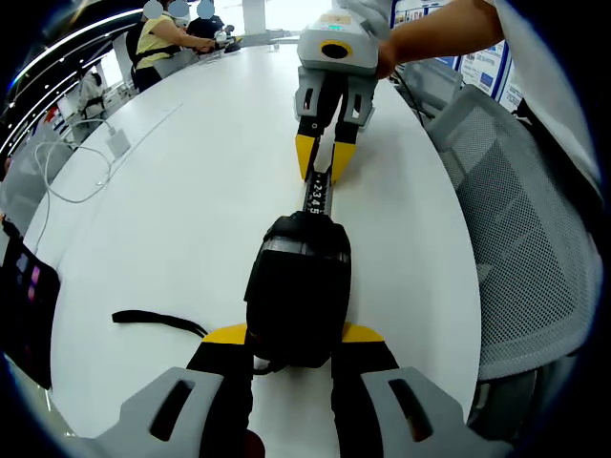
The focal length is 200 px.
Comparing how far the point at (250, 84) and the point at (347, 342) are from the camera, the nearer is the point at (347, 342).
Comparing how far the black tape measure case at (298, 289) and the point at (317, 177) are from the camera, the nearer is the black tape measure case at (298, 289).
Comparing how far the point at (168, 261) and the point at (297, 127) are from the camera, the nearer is the point at (168, 261).
